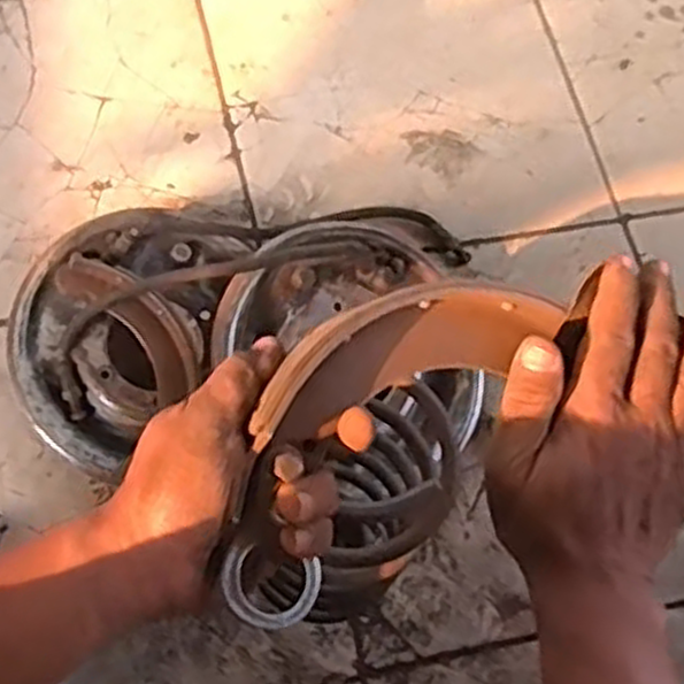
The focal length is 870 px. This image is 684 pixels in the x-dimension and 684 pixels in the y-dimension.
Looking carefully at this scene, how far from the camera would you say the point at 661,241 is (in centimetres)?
103.3

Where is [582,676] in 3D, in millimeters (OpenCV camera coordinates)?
(101, 144, 387)

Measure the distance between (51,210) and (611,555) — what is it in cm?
70.6

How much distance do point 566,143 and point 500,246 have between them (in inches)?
6.10

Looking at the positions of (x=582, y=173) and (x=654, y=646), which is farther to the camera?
(x=582, y=173)

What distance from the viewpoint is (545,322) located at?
437 millimetres

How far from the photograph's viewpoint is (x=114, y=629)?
0.345 m

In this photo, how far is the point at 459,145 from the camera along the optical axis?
103.2 centimetres

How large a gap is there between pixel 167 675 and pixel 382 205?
0.545 metres

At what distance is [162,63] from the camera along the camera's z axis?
100.2 cm

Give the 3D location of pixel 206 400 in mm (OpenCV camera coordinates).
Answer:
(-57, 25, 360)

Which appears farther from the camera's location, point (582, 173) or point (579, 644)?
point (582, 173)

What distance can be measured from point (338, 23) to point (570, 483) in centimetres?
79.8

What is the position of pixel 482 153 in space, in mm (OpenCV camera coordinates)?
(153, -211, 1033)

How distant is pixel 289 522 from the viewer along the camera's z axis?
353 millimetres

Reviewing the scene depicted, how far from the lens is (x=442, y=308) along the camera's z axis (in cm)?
41.8

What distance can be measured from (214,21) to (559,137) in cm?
42.0

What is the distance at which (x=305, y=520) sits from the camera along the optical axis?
35.3cm

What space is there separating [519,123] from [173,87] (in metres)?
0.398

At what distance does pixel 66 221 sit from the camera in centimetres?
91.2
